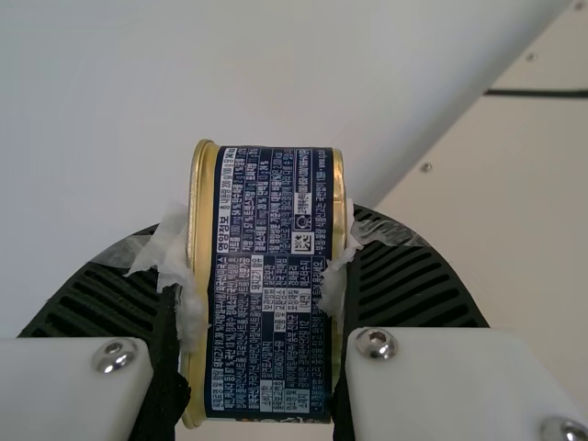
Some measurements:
<question>Find the depth of the point at (460, 77).</question>
<answer>55.6 centimetres</answer>
<question>nearer the camera? the point at (194, 213) or the point at (472, 132)</question>
<answer>the point at (194, 213)</answer>
<question>Is it the case that the point at (507, 424) is closer to the camera than the point at (472, 160)? True or false?</question>
<answer>true</answer>
